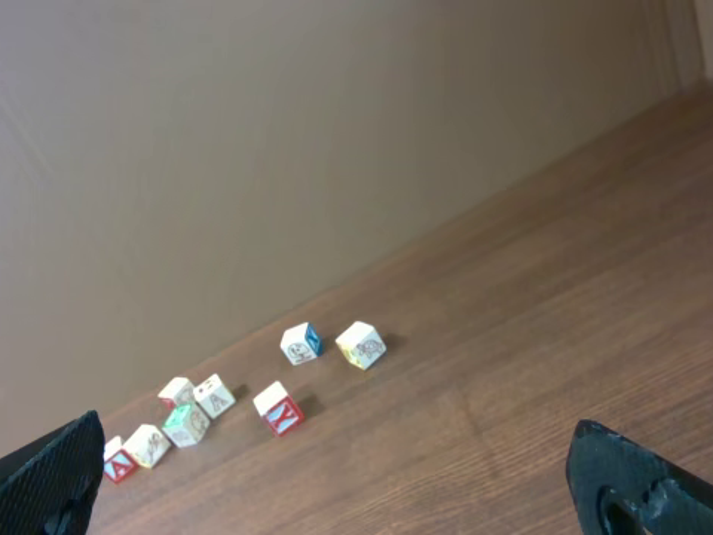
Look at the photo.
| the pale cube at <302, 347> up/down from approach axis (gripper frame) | down 8.6 inches |
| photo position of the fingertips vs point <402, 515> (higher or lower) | higher |
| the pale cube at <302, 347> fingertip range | 16.6 inches |
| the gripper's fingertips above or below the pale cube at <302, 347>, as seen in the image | below |
